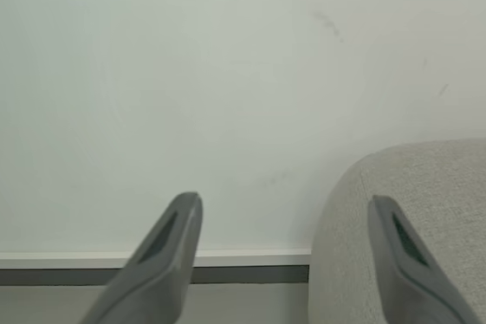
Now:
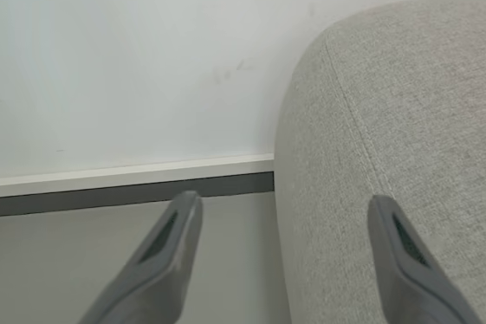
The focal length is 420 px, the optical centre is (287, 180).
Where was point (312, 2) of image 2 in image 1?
[349, 129]
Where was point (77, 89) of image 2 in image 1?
[149, 186]
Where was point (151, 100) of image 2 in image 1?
[208, 198]
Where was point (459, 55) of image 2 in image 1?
[463, 203]
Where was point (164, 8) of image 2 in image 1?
[230, 128]
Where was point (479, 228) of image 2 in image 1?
out of view
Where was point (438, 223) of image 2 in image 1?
out of view
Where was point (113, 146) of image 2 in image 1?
hidden
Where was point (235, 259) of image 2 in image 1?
out of view
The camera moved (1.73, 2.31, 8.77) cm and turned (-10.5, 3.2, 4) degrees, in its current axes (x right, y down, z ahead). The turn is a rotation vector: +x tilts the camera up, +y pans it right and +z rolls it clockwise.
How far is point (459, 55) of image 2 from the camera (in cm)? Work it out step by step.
In image 1: (463, 203)
Lens distortion: small
With the camera's turn undone = (463, 203) rotated by (10.5, -3.2, -4) degrees = (436, 115)
Parallax in y = 115 - 55 = 60 px
Pixels from centre = 115 - 180 = -65 px
Depth = (focal length × move down - pixels from centre × move ahead) / parallax = (420 × 2.31 - (-65) × 8.77) / 60 = (970.2 - (-570.05)) / 60 = 1540.25 / 60 = 25.7 cm
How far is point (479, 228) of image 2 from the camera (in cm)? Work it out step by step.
In image 1: out of view, so can't triangulate
Depth ≈ 16.8 cm
